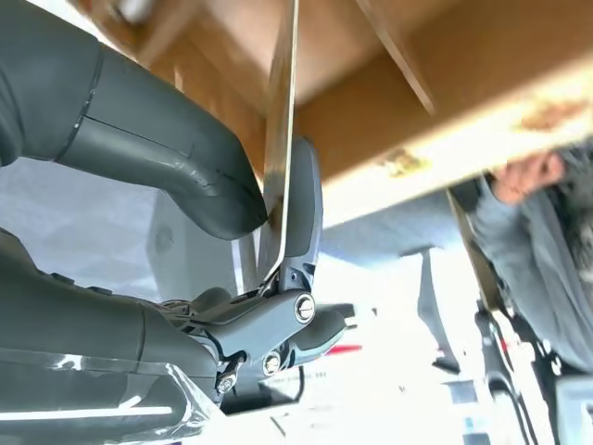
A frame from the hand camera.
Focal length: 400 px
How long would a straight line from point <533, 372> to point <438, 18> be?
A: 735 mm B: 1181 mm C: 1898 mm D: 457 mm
C: 1898 mm
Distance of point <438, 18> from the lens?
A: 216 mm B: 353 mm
A: 216 mm
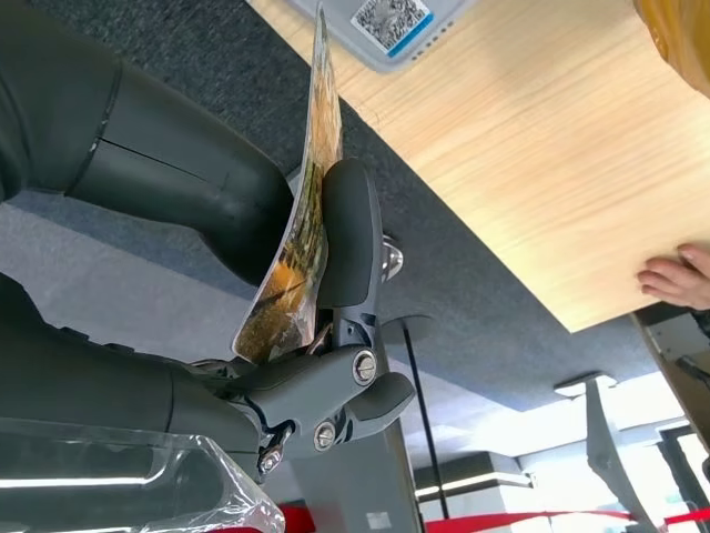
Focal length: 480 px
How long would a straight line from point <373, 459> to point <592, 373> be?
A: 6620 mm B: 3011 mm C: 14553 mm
B: 3011 mm
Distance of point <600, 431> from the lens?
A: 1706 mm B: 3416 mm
B: 3416 mm
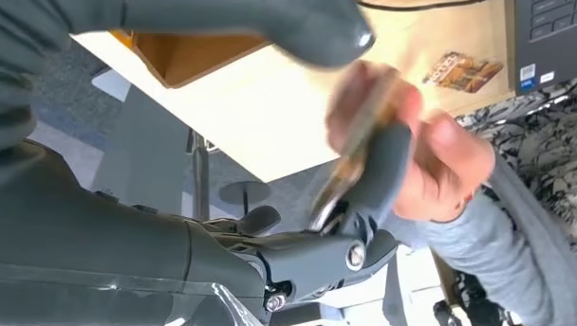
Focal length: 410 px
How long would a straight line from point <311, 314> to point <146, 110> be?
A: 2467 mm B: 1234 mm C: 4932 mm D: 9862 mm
C: 4932 mm
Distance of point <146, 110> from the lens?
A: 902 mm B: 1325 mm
B: 1325 mm
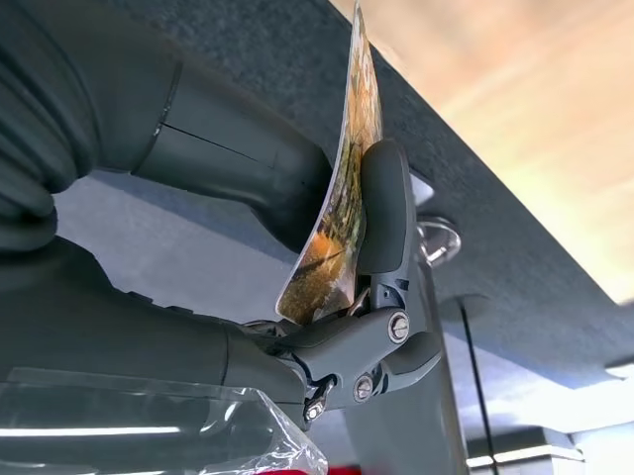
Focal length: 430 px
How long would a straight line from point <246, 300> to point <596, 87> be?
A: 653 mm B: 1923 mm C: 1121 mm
B: 1923 mm
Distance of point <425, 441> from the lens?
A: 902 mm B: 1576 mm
A: 902 mm
